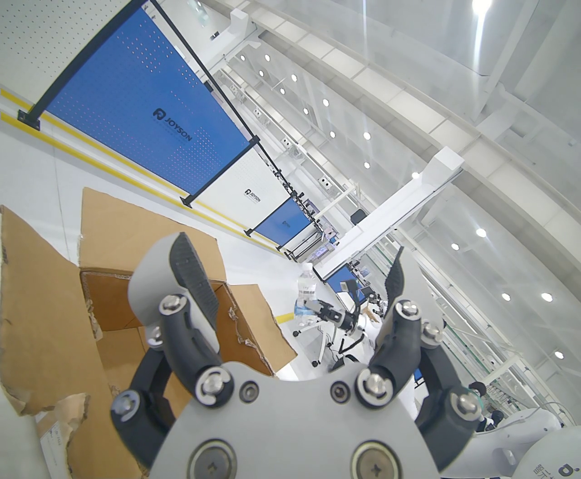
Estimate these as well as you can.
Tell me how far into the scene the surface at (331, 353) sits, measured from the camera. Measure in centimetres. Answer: The camera is 313.5 centimetres from the surface at (331, 353).
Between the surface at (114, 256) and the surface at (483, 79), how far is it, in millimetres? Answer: My estimate is 8638 millimetres.
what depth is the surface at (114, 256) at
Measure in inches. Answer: Approximately 11.7 inches.
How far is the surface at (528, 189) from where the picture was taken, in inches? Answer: 218.3 inches, roughly.
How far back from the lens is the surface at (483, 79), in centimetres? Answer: It's about 541.0 centimetres away.
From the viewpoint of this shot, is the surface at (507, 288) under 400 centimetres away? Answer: no
